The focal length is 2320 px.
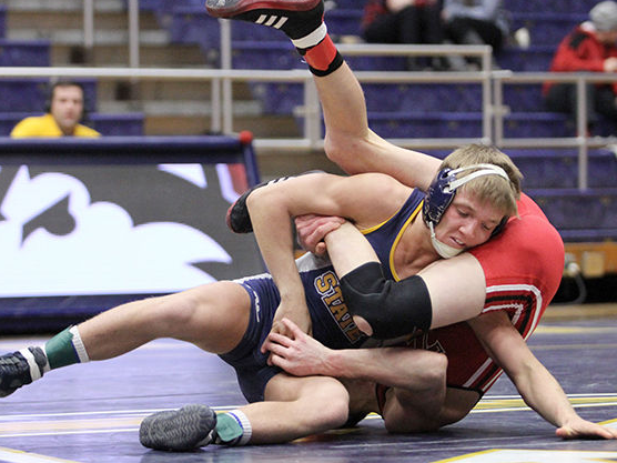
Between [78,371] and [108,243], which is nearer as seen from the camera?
[78,371]

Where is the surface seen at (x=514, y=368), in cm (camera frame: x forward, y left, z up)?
(568, -50, -33)

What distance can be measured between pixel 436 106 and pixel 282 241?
1027cm

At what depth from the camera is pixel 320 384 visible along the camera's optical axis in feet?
18.6

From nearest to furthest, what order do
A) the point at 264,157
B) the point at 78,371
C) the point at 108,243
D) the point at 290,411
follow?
the point at 290,411, the point at 78,371, the point at 108,243, the point at 264,157

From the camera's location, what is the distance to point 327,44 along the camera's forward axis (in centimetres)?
618

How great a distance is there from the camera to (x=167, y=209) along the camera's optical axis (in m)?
11.9

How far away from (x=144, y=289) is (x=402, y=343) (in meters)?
5.74

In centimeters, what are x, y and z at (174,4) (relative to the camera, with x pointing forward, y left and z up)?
(1704, 98, 166)

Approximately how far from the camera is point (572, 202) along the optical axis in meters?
15.0

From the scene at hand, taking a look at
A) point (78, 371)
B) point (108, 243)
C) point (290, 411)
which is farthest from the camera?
point (108, 243)

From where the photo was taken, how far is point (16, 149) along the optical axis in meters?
11.8

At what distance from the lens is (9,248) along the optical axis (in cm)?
1149

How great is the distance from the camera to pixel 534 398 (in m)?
5.62

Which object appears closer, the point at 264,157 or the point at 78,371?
the point at 78,371

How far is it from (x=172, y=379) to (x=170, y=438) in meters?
3.10

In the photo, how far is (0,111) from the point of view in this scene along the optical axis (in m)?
15.3

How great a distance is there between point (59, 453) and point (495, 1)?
1164cm

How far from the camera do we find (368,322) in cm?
547

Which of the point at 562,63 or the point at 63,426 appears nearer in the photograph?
the point at 63,426

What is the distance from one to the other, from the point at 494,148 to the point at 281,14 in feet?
2.26

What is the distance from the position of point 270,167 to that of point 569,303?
6.86 feet

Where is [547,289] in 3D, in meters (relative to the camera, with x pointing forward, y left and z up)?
(5.86, -0.60, -0.15)
